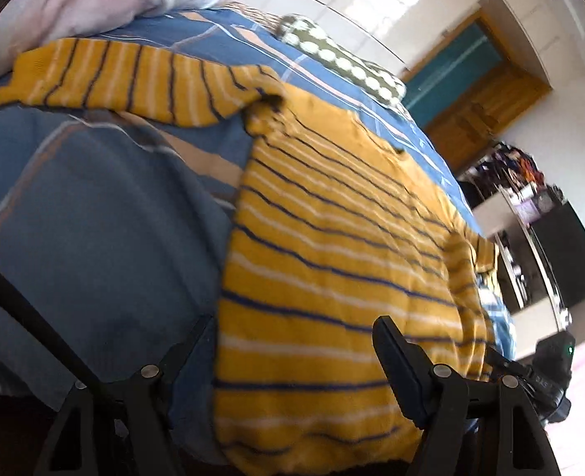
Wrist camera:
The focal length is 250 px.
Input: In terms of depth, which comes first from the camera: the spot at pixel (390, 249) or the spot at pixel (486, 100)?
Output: The spot at pixel (390, 249).
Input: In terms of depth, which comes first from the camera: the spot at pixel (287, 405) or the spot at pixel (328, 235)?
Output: The spot at pixel (287, 405).
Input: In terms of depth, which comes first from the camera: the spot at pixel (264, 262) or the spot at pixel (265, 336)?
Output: The spot at pixel (265, 336).
